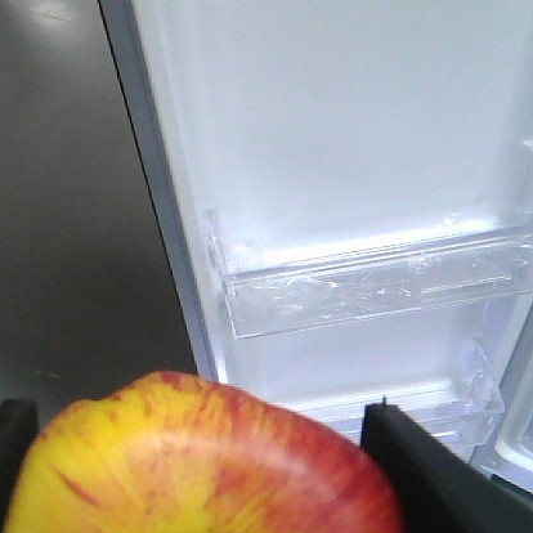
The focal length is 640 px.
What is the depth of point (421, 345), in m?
0.706
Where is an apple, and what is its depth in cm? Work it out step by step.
Location: (177, 496)
Opposite edges: (14, 495), (393, 495)
Size in pixels = 393 − 14 = 379 px
Real size ≈ 5.1 cm
Distance from the camera = focal length × real size ÷ size in pixels = 640 × 5.1 ÷ 379 = 8.6 cm
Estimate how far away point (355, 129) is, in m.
0.485
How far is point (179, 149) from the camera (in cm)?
43.9
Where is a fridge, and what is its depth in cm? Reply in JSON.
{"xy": [380, 177], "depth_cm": 52.2}
